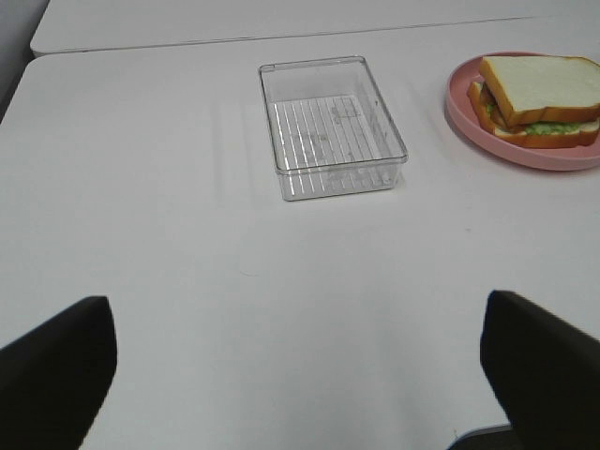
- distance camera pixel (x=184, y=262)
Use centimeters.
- Its depth is about 42.9 centimeters.
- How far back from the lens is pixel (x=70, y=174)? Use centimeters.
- Close to 50.5 centimeters.
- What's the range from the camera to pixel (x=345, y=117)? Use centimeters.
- About 57.3 centimeters.
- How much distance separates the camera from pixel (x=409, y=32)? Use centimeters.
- Approximately 70.6 centimeters.
